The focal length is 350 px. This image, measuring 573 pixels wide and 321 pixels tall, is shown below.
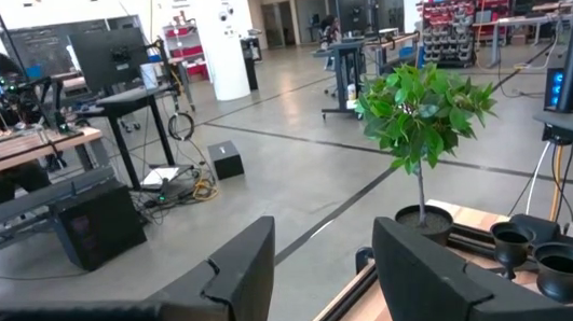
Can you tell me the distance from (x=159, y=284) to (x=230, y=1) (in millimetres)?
4843

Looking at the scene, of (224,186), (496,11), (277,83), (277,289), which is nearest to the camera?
(277,289)

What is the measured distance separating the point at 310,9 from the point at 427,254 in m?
6.87

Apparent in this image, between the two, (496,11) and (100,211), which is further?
(496,11)

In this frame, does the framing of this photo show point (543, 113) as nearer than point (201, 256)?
Yes

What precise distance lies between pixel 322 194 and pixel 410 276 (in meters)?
2.82

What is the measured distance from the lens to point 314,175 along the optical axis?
3.24 meters

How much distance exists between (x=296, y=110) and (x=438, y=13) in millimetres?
2758

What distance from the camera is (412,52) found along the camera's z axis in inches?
219.64

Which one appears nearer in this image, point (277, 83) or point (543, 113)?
point (543, 113)

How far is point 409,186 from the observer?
275.8 cm

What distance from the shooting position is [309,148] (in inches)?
151.87

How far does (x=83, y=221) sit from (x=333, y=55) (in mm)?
3044

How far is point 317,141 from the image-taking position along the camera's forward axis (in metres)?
4.00

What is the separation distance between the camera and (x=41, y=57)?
4494mm

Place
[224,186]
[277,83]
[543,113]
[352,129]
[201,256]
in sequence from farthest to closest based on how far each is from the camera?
[277,83] → [352,129] → [224,186] → [201,256] → [543,113]

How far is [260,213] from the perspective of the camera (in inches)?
108.28

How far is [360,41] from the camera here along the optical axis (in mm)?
3896

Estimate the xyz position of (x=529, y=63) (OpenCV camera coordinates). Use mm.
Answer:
(3970, -1597, 5622)

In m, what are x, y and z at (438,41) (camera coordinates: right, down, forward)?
(2.474, -1.936, 5.651)

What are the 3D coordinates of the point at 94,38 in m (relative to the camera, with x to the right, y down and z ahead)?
(-1.473, -0.939, 2.714)

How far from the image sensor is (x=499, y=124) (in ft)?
12.00

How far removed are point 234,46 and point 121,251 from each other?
418.9cm
